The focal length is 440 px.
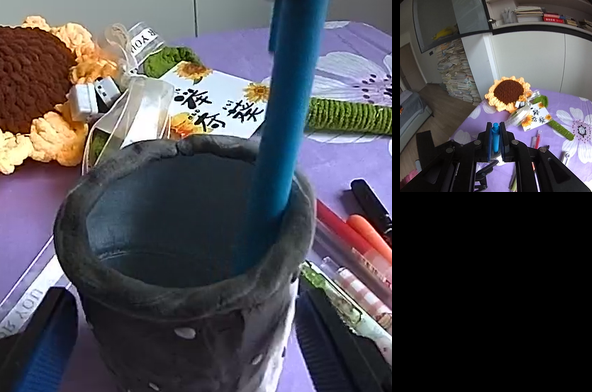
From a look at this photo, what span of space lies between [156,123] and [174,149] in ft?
0.399

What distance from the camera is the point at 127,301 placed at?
0.092m

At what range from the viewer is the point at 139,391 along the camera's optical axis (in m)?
0.124

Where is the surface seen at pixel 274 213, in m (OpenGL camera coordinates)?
(0.019, -0.004, -0.106)

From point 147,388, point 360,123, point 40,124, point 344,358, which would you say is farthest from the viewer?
point 360,123

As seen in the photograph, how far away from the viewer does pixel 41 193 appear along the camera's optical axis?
27.9 cm

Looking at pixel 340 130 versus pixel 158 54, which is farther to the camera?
pixel 158 54

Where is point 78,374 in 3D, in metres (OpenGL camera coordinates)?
(-0.052, -0.080, -0.177)

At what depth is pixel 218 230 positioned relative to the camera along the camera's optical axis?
13.8 centimetres

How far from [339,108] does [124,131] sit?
16.5cm

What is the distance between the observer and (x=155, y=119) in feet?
0.828

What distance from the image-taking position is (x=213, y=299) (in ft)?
0.300

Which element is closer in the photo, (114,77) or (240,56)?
(114,77)

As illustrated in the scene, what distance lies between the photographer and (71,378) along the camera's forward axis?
175 mm

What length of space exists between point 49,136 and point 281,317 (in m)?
0.219

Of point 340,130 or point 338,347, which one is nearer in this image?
point 338,347

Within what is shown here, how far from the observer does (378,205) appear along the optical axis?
240mm

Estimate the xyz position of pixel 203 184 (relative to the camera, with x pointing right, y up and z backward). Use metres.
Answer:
(0.002, 0.004, -0.136)

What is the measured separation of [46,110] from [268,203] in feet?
0.759

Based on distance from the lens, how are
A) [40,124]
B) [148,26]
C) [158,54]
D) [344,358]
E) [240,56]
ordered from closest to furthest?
[344,358], [40,124], [158,54], [240,56], [148,26]

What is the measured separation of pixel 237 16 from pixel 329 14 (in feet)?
0.657

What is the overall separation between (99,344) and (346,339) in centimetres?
6.9

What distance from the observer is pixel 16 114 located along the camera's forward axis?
10.89 inches
